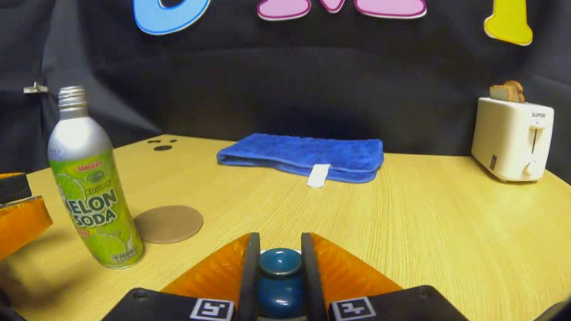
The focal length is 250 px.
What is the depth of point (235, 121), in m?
0.71
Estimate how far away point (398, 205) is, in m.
0.33
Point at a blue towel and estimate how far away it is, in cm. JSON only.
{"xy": [286, 153], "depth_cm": 56.7}
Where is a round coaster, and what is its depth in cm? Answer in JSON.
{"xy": [170, 224], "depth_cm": 28.0}
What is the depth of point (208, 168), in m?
0.53
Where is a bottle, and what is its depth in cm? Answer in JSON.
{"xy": [81, 149], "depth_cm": 13.7}
